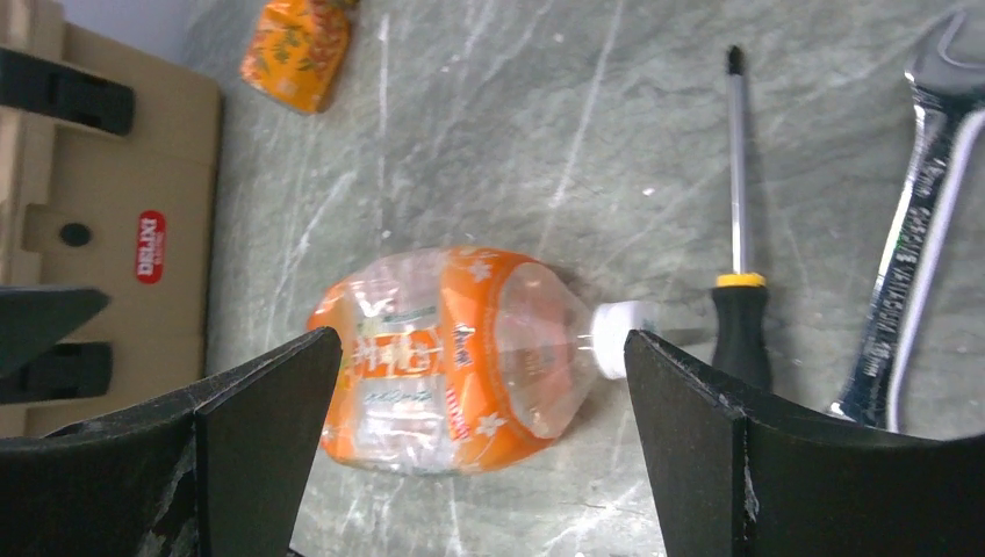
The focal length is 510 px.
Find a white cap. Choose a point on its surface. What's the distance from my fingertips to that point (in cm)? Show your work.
Where the fingertips would meet: at (482, 339), depth ≈ 14.9 cm
White cap: at (624, 316), depth ≈ 19.4 cm
Forward = object depth - fingertip depth = 19.4 - 14.9 = 4.5 cm
Right of the fingertips ≈ 5.3 cm
Down from the fingertips ≈ -0.3 cm
Distance = √(forward² + right² + down²) = √(4.5² + 5.3² + (-0.3)²) = 7.0 cm
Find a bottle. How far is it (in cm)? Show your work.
Pixel: (480, 351)
Edge pixels: (480, 247), (485, 470)
Size in pixels = √((485 - 480)² + (470 - 247)²) = 223 px
Real size ≈ 9.6 cm
Distance from the camera = focal length × real size / size in pixels = 510 × 9.6 / 223 = 22.0 cm
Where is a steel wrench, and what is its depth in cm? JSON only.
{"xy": [946, 80], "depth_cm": 16.5}
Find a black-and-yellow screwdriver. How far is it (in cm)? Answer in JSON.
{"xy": [740, 295], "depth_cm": 18.8}
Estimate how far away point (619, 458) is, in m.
0.234
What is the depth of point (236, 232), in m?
0.550
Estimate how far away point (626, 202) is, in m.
0.243
